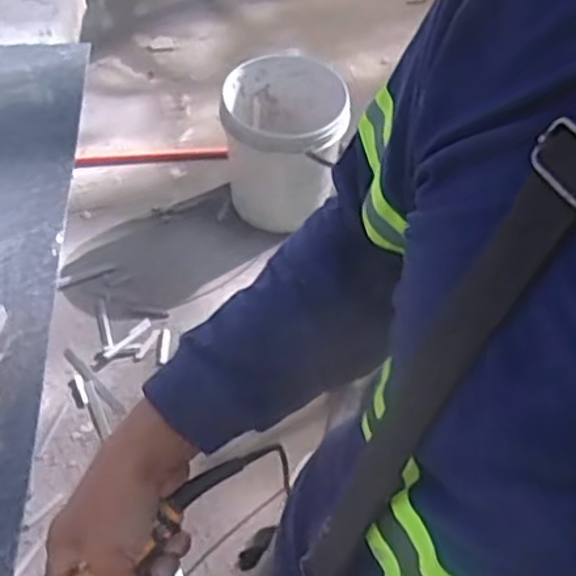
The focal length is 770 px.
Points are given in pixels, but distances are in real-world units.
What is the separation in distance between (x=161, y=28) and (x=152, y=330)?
3.943 ft

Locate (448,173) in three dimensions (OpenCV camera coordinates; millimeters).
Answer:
(61, -44, 293)

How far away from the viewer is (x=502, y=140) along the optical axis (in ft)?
0.87

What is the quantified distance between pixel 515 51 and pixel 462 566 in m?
0.20

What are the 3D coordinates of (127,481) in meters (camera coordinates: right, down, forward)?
(-0.105, 0.126, 0.499)

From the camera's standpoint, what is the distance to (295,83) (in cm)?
188.5

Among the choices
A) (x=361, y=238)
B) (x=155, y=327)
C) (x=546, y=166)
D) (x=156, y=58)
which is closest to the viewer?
(x=546, y=166)

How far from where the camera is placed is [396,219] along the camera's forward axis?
427mm

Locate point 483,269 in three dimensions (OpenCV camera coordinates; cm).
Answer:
(6.9, -0.7, 27.0)

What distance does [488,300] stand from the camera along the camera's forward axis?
26.8cm

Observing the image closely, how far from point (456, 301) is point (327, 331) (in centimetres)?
22.9

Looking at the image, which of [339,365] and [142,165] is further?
[142,165]

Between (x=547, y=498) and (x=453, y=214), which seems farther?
(x=453, y=214)

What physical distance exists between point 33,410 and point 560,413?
2.065ft

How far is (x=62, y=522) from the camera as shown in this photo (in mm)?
521

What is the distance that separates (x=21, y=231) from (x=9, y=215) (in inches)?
1.23

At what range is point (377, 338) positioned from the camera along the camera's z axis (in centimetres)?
51.6

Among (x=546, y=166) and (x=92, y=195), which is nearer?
(x=546, y=166)

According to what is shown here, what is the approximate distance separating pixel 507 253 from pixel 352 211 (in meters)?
0.23

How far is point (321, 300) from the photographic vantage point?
500mm

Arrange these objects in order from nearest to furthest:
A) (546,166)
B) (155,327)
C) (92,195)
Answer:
1. (546,166)
2. (155,327)
3. (92,195)

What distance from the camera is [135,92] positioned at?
2.24 m

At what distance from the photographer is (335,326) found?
0.51 m
